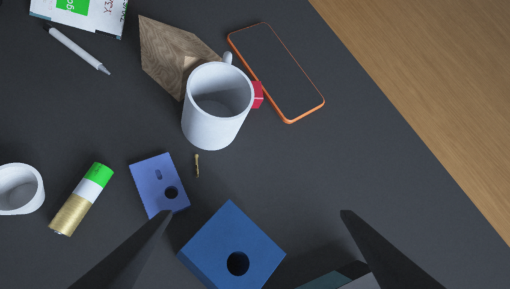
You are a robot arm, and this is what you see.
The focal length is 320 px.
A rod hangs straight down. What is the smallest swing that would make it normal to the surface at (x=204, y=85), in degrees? 90°
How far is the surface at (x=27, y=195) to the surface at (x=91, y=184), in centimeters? 6.0 cm
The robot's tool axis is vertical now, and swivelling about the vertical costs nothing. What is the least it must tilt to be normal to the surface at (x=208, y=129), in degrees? 90°
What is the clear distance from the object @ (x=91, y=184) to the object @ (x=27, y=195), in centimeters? 1.8 cm
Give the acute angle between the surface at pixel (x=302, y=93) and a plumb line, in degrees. 90°
